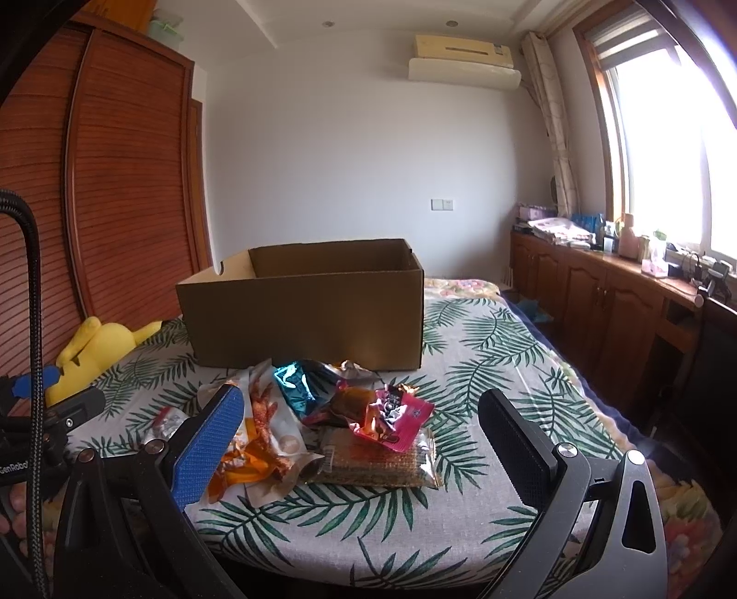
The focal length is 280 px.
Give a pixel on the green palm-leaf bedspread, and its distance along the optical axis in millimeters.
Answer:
(484,350), 350 millimeters

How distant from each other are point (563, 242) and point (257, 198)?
218.0 centimetres

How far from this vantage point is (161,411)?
0.791 feet

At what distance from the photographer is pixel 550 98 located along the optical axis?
4.086ft

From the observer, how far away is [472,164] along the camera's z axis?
6.079 feet

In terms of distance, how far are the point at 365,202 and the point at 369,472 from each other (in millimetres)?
2048

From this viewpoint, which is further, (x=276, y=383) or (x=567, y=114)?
(x=567, y=114)

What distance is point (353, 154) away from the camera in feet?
6.212

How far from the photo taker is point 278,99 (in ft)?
5.708

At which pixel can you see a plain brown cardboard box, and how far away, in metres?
(304, 318), 0.304 metres

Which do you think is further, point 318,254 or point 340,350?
point 318,254

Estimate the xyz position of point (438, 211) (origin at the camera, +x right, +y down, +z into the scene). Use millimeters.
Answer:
(586, -710, 2010)

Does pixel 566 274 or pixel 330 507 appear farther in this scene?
pixel 566 274

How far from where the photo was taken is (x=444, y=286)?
1.387 m

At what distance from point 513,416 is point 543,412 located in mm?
209

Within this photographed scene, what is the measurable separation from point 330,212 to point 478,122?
54.42 inches

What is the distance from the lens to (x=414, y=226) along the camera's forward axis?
6.777ft

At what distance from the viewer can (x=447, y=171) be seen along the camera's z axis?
1.892m

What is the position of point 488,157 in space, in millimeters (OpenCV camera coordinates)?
(987, -1142, 1818)
